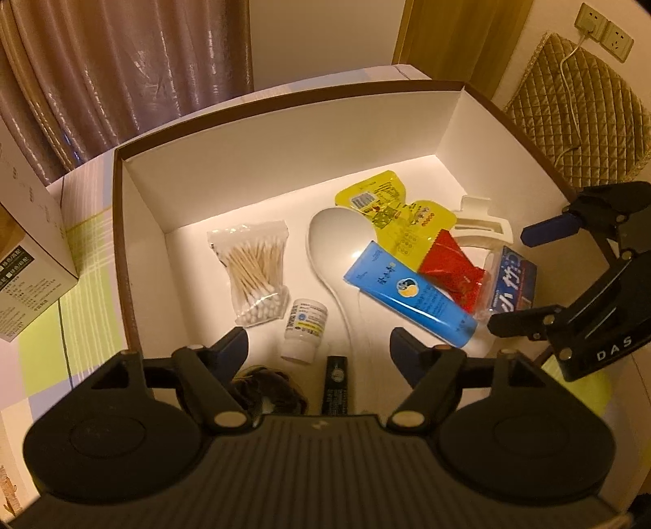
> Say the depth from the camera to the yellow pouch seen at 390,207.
11.5 in.
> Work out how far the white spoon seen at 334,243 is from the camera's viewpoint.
10.1 in.
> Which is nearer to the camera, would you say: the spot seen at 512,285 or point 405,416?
Point 405,416.
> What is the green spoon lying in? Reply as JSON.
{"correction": "the spoon is white, not green", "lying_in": "a white tray with a brown rim"}
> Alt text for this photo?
A robot gripper hovers over a white, brown-rimmed tray holding assorted small household items.
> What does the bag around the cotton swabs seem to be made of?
It seems to be made of clear plastic.
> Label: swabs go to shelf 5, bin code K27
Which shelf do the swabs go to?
The swabs go to shelf 5.
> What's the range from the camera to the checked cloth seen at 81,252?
10.2 in.
